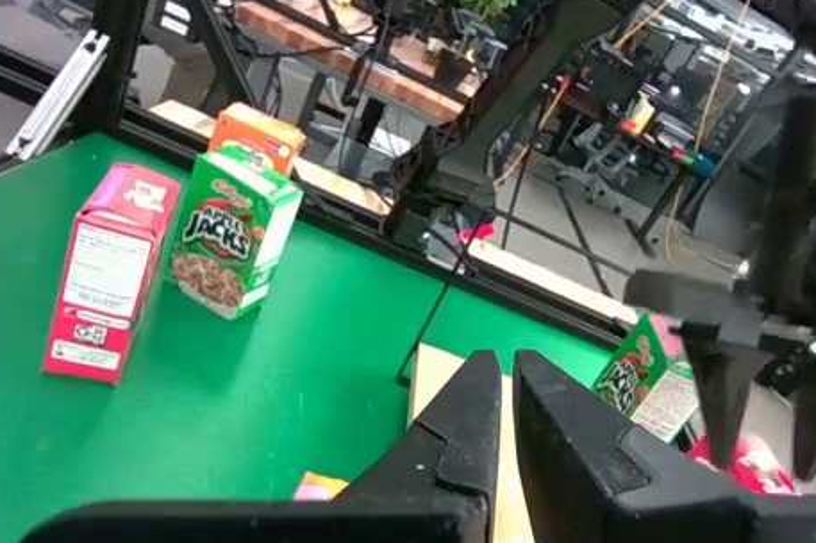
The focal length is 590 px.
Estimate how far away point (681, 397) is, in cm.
39.9
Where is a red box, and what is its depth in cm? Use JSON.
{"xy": [120, 224], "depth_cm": 31.8}
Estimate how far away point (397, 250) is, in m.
0.700
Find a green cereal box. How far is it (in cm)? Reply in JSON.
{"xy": [243, 199], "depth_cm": 43.6}
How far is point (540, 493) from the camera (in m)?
0.084
